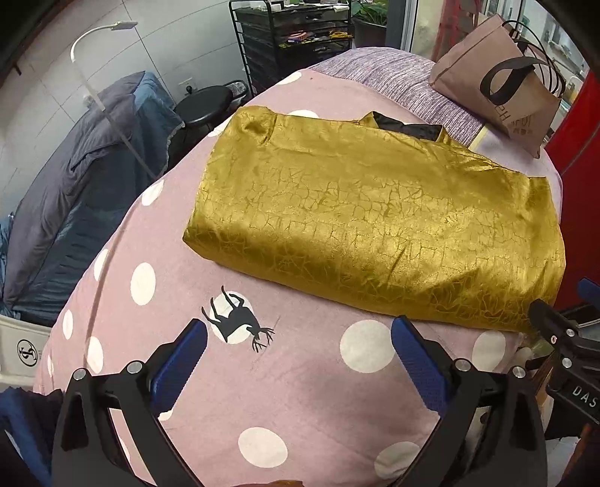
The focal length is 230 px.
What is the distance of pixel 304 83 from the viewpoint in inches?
15.97

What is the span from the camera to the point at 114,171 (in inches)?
23.04

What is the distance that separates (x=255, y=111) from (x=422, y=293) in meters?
0.308

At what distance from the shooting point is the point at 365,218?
21.8 centimetres

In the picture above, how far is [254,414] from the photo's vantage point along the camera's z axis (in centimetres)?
24.5

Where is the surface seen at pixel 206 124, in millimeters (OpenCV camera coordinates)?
(-414, -566, 839)

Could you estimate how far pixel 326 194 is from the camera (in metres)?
0.231

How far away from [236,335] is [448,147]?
401mm

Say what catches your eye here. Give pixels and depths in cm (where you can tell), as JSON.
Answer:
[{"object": "brown tote bag", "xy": [498, 82]}, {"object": "pink dotted bedspread", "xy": [300, 392], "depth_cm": 25.0}, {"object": "gold garment", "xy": [375, 224], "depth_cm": 21.5}]

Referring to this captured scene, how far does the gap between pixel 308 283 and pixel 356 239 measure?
0.066 m

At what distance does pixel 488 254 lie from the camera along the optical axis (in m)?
0.182

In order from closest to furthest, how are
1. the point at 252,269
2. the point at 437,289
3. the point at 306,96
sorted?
1. the point at 437,289
2. the point at 252,269
3. the point at 306,96

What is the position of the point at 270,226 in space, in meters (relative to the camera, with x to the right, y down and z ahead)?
(-0.030, -0.027, 0.229)

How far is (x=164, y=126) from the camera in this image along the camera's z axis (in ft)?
2.301

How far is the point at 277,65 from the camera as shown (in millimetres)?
656

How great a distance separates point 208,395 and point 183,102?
4.013 ft

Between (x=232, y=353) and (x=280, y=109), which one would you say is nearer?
(x=232, y=353)

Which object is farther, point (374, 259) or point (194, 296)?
point (194, 296)
